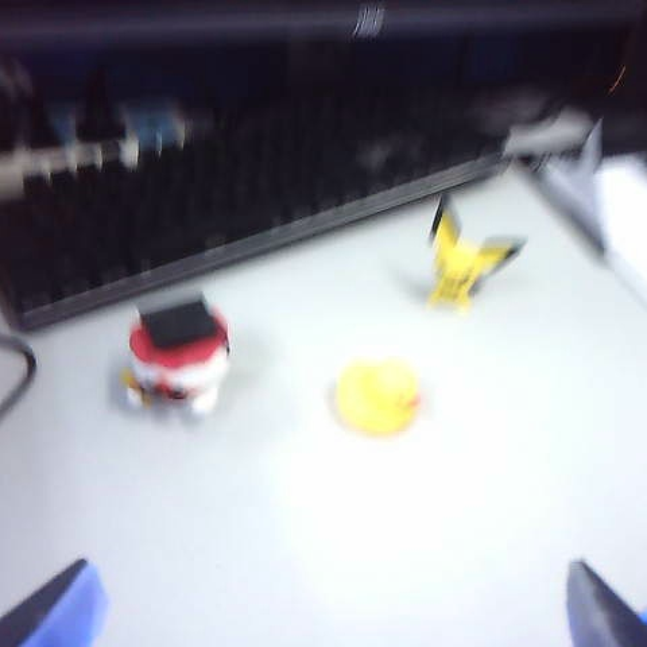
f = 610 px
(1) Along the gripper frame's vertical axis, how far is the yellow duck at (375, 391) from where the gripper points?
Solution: down 11.7 cm
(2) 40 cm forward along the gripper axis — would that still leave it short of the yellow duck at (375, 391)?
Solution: no
